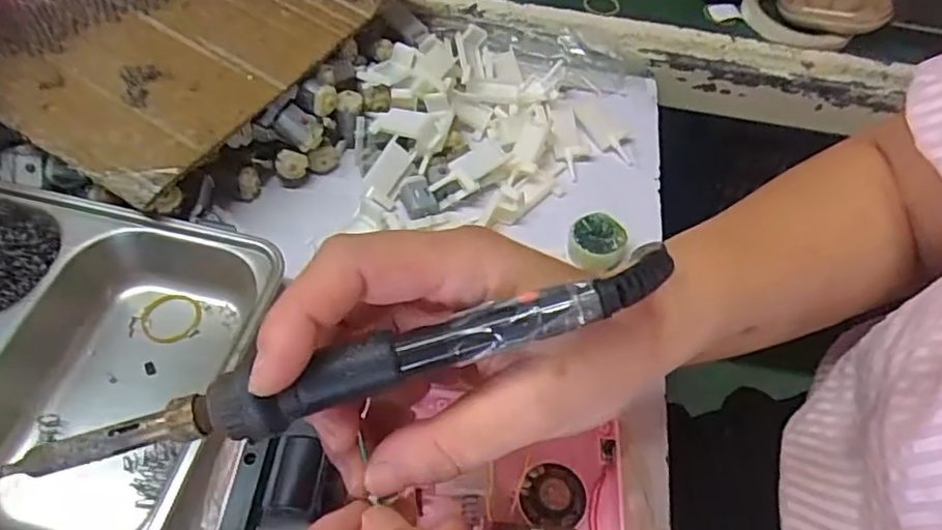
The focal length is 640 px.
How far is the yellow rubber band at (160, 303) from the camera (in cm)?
34.7
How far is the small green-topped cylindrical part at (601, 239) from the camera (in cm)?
39.0
